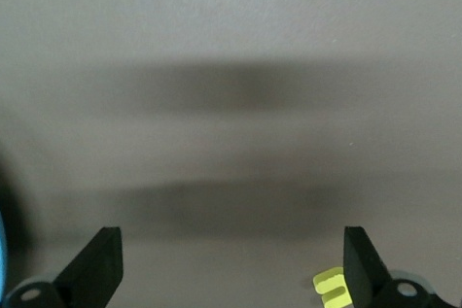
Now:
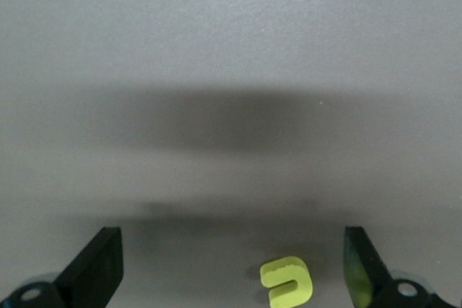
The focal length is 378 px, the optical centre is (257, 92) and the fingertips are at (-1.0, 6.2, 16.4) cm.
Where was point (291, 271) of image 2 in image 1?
[339, 280]
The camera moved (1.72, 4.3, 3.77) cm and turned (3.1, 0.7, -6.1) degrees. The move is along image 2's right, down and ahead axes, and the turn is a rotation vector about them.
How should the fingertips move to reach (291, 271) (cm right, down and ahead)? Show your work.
Same point in image 1: (339, 280)
Lens distortion: small
With the camera's turn undone = (339, 280) rotated by (-3.1, -0.7, 6.1) degrees = (314, 313)
Parallax in y = 313 − 271 = 42 px
Pixels from centre = 313 − 92 = 221 px
Depth = (focal length × move down − pixels from centre × move ahead) ÷ parallax = (378 × 4.3 − 221 × 3.77) ÷ 42 = (1625.4 − 833.17) ÷ 42 = 792.23 ÷ 42 = 18.9 cm
Right of the camera = (x − centre x) × depth ÷ focal length = (291 − 257) × 18.9 ÷ 378 = 1.7 cm
Down from the camera = (y − centre y) × depth ÷ focal length = (271 − 92) × 18.9 ÷ 378 = 8.9 cm
Offset = (right, down, depth) − fingertips = (1.7, 8.9, 18.9) − (-1.0, 6.2, 16.4) = (2.7, 2.7, 2.5) cm
Between the fingers? no
